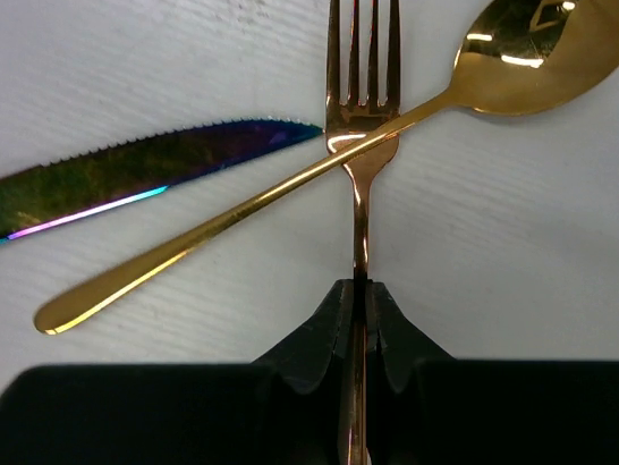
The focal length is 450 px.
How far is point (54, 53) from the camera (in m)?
0.134
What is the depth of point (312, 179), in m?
0.150
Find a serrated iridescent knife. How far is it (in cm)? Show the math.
Location: (147, 168)
Edges: (145, 137), (163, 192)
Size in pixels = sqrt((163 - 145)^2 + (192 - 137)^2) = 58 px
True size: about 1.8 cm
Distance from the camera = focal length * true size / size in pixels = 450 * 1.8 / 58 = 14.0 cm
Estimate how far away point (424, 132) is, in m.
0.151
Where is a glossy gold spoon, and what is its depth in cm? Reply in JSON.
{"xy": [550, 37], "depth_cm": 13.7}
